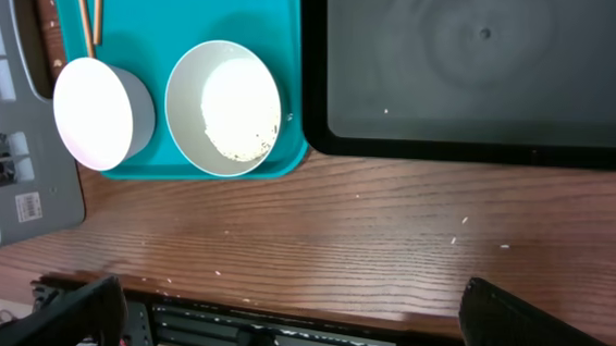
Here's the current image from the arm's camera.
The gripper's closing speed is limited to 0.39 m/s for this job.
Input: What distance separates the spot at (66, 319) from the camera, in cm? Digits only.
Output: 7.1
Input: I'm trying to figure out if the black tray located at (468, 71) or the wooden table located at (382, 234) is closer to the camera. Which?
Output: black tray
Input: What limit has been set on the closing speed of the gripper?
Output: 0.39 m/s
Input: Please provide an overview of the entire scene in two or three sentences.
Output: A wood-grain tabletop is seen from above, with a large black tray at the upper right and a teal tray beside it carrying two white cup-like containers. Small pale specks are scattered over the table, and a grey object with a printed label lies at the left edge. Dark mechanical parts are visible along the bottom, including the fingers of the gripper.
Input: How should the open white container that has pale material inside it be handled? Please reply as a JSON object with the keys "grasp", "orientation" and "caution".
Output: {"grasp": "hold gently by the rim or the outer sides", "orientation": "avoid tipping the opening downward", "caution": "move slowly so that the loose pale material inside does not spill"}
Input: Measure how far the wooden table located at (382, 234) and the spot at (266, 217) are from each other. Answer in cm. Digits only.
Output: 12.1
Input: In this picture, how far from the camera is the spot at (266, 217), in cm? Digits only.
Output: 37.5
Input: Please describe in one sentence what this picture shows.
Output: The picture shows a wooden surface viewed from above, holding a black tray, a teal tray and two white cups, with dark gripper fingers visible at the lower edge.
